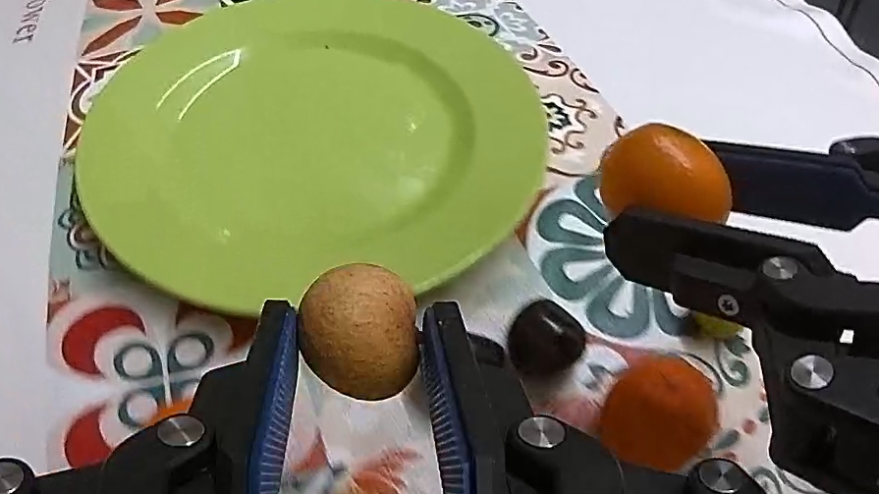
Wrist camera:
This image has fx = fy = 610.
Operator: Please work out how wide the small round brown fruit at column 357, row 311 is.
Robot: 2 cm
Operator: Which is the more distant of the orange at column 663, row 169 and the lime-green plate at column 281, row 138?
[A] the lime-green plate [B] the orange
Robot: A
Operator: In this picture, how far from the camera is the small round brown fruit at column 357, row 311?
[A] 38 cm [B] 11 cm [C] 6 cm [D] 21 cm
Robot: B
